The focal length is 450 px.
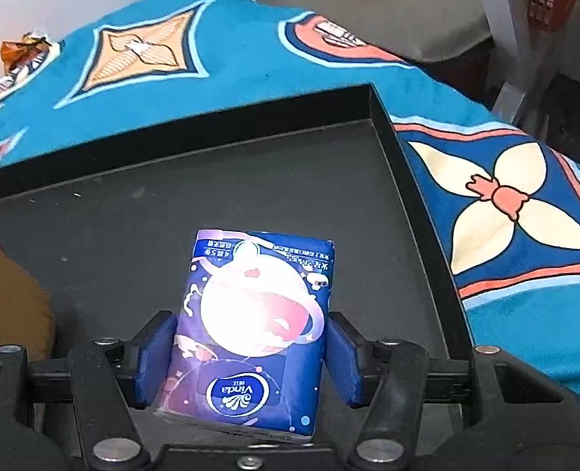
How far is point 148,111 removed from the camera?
387mm

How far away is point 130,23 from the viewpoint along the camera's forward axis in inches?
20.27

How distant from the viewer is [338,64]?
1.232 ft

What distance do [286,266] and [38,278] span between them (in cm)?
22.3

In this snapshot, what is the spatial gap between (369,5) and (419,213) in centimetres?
40.5

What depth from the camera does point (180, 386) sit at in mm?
116

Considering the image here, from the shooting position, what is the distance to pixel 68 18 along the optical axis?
1.25 meters

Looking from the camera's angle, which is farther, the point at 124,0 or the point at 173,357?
the point at 124,0

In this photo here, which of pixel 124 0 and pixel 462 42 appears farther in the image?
pixel 124 0

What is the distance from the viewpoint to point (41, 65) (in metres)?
0.49

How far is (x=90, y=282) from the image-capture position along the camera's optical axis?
0.874 ft

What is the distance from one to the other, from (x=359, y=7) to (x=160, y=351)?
0.54 m

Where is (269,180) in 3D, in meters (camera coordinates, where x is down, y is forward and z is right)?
(-0.037, 0.298, -0.014)

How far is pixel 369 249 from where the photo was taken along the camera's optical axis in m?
0.26

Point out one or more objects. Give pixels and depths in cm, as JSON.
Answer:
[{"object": "blue patterned blanket", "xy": [237, 63], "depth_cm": 40.9}, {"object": "tissue pack", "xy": [252, 331], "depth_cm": 12.2}, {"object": "black tray", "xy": [406, 178], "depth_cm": 25.7}]

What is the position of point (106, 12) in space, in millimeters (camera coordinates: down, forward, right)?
(-771, 1318, -622)

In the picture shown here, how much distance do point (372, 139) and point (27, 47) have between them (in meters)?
1.20
